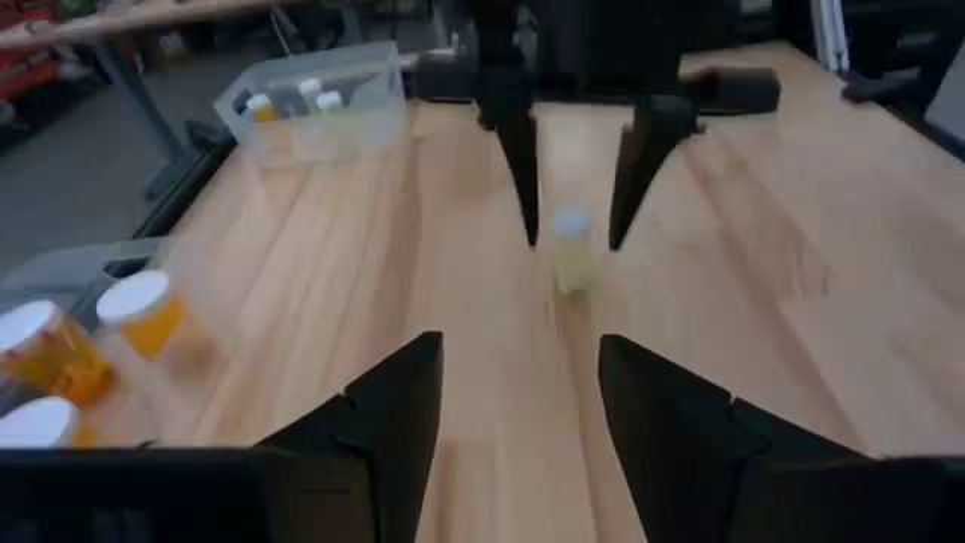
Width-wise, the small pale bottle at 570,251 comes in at 1.0 in.
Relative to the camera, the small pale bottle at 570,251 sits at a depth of 12.8 in.
